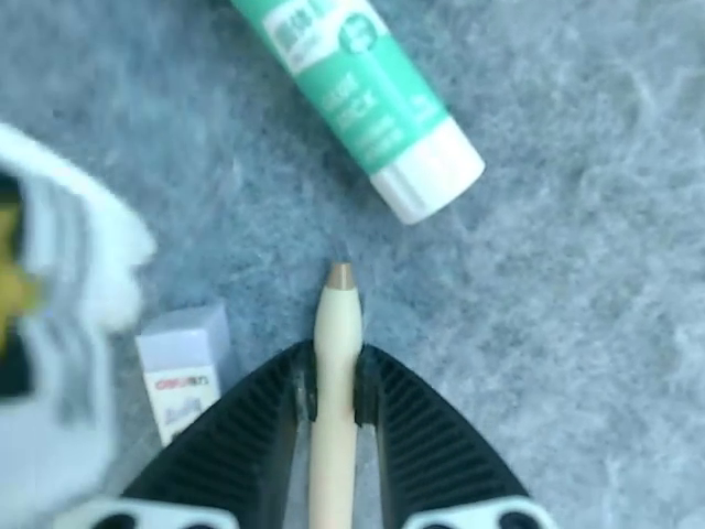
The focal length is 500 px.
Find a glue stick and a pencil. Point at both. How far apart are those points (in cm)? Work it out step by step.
Glue stick: at (357, 95), depth ≈ 9.0 cm
Pencil: at (336, 303), depth ≈ 11.4 cm
Offset in the image plane ≈ 4.0 cm
Depth offset = 11.4 − 9.0 = 2.4 cm
Total distance = √(offset in the image plane² + depth offset²) = √(4.0² + 2.4²) = 4.7 cm
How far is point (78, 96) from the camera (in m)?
0.105
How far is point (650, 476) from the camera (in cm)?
13.1
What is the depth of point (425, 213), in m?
0.096
